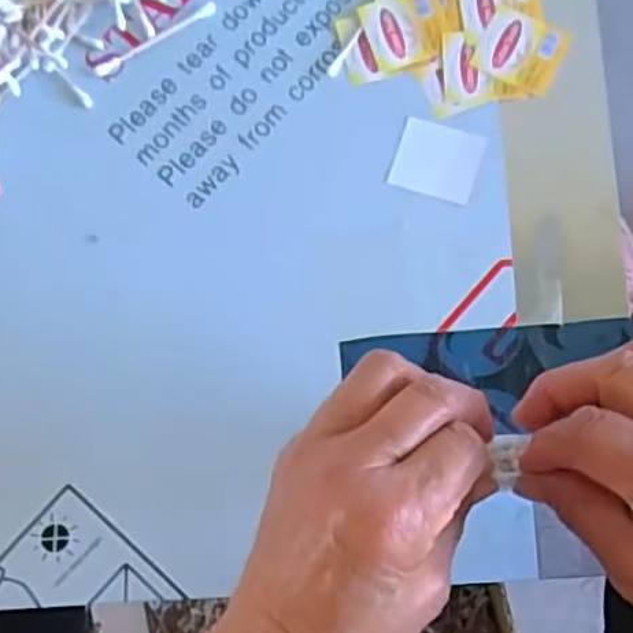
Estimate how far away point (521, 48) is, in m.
0.43
